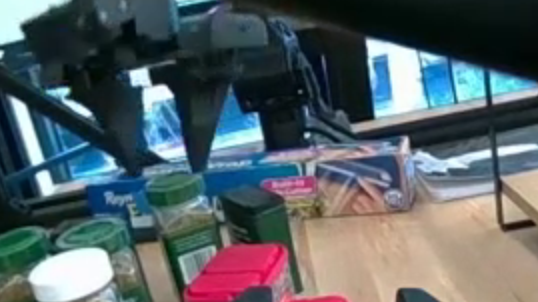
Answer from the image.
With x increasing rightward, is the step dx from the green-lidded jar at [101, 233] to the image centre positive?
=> Yes
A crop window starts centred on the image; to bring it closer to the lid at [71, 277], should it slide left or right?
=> Left
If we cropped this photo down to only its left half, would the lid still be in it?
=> Yes
